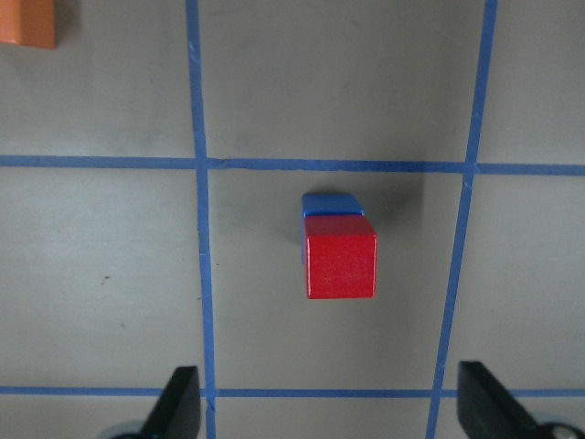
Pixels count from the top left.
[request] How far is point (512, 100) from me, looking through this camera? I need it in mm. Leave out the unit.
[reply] 358
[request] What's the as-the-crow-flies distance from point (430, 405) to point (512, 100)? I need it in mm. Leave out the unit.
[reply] 313
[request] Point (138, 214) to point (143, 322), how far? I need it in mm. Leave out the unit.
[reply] 109
